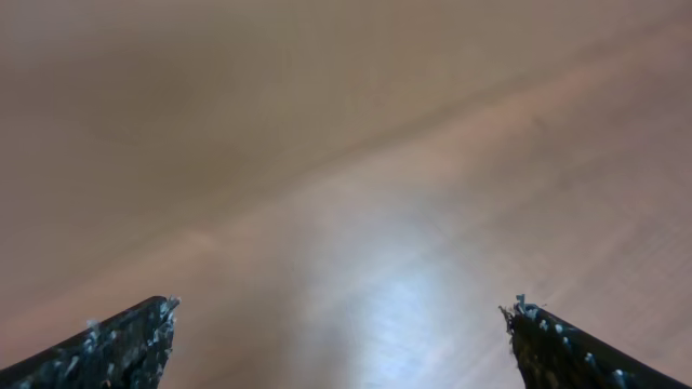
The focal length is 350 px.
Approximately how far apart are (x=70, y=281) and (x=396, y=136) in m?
0.443

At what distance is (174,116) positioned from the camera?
0.288m

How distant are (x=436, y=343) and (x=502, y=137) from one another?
295 mm

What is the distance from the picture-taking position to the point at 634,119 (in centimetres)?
51.4

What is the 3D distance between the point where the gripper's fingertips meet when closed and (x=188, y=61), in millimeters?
234

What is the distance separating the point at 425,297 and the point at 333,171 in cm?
19.7

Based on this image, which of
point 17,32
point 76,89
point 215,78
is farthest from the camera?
point 215,78

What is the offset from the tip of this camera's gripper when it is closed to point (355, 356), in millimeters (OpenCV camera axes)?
(10, 142, 286)

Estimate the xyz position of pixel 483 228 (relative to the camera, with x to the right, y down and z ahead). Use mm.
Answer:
(173, 42, 443)

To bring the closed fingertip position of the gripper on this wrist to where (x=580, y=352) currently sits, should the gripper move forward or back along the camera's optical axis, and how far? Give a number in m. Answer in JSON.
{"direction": "back", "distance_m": 0.026}

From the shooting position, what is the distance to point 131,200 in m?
0.350

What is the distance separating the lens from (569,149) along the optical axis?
0.492 m

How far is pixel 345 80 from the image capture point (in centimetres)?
35.1

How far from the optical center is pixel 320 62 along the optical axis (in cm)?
31.4

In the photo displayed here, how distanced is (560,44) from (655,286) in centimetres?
34.5

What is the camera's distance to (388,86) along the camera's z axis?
1.296ft

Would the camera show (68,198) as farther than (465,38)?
No

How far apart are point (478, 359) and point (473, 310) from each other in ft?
0.167

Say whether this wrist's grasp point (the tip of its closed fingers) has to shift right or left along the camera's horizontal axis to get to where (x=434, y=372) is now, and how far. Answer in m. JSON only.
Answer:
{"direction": "right", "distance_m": 0.094}

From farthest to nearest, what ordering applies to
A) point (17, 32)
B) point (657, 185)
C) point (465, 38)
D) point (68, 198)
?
point (657, 185) > point (465, 38) > point (68, 198) > point (17, 32)

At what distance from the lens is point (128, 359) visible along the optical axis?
0.255ft

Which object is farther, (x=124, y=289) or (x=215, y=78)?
(x=124, y=289)

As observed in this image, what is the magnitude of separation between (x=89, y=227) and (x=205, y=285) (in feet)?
0.439

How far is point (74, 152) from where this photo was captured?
27.2 cm

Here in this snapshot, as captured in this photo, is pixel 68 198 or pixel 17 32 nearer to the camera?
pixel 17 32

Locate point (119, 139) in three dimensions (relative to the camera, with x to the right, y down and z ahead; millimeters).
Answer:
(-184, -44, 281)

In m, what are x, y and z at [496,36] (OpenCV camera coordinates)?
(0.177, -0.188, 0.412)
